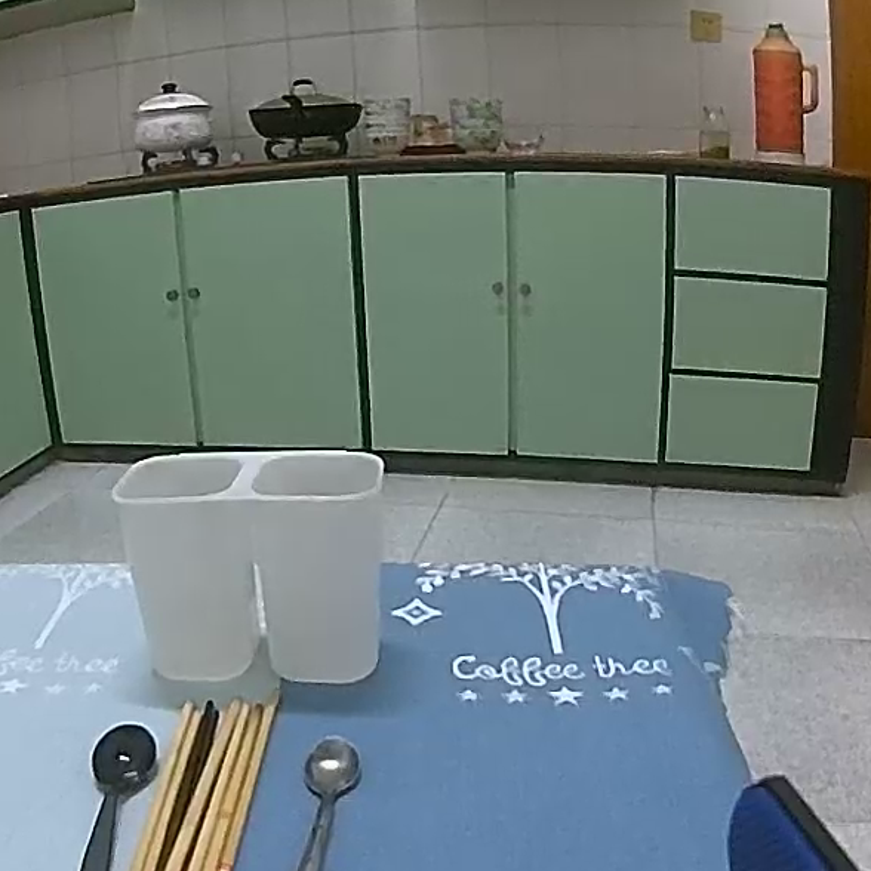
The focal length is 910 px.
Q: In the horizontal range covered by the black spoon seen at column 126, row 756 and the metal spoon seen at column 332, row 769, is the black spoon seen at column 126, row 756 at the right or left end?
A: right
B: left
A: B
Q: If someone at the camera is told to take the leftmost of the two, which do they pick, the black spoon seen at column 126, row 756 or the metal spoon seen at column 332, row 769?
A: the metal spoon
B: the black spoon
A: B
